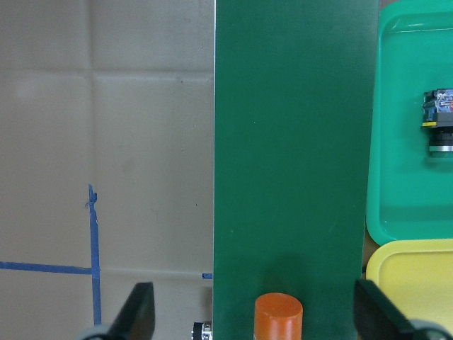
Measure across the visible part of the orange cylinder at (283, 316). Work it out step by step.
Physical span ≈ 4.5 cm
Edges: (255, 316), (301, 316)
Span in pixels = 301 - 255 = 46 px
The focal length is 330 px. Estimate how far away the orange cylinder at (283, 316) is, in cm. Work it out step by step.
Distance = focal length × physical span / span in pixels = 330 × 4.5 / 46 = 32.3 cm
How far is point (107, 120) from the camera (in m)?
0.39
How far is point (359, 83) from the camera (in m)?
0.30
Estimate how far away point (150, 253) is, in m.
0.41
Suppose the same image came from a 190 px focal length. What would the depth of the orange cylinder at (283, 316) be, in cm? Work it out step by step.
Distance = focal length × physical span / span in pixels = 190 × 4.5 / 46 = 18.6 cm
